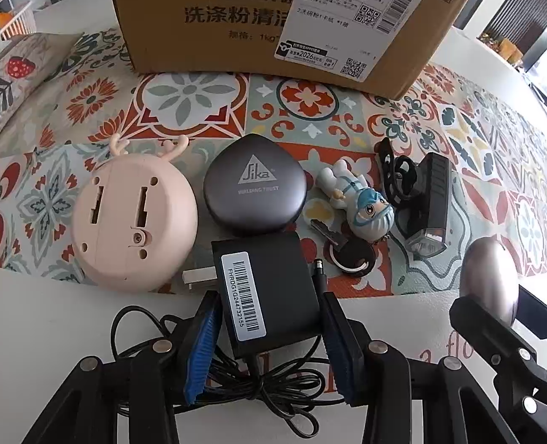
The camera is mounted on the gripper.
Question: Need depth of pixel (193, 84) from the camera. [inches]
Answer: 7.1 in

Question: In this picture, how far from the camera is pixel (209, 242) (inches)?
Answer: 5.6 in

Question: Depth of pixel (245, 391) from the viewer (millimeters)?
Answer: 97 mm

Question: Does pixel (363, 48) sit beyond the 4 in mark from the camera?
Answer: yes

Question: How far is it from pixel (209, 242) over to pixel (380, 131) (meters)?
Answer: 0.155 m

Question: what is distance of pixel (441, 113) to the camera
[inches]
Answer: 8.5 in

